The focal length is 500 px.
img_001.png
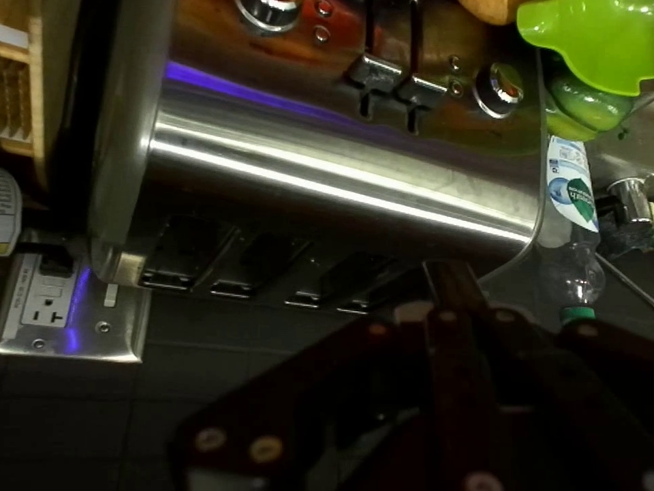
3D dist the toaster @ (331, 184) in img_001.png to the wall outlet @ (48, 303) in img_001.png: 290mm.
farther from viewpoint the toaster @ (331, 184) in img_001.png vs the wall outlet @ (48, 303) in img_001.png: The wall outlet.
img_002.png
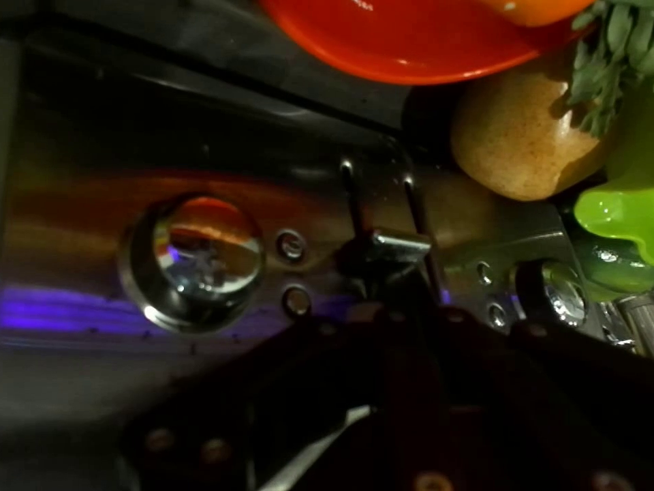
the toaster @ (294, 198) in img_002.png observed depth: 166mm.
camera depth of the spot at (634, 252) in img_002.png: 293mm.
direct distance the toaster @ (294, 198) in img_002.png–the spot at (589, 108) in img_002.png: 113mm.
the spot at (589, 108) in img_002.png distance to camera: 186mm.
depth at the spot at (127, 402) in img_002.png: 113mm.
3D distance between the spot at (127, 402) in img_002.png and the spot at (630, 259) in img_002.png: 287mm.
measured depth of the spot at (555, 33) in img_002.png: 150mm.
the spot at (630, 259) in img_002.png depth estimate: 295mm.
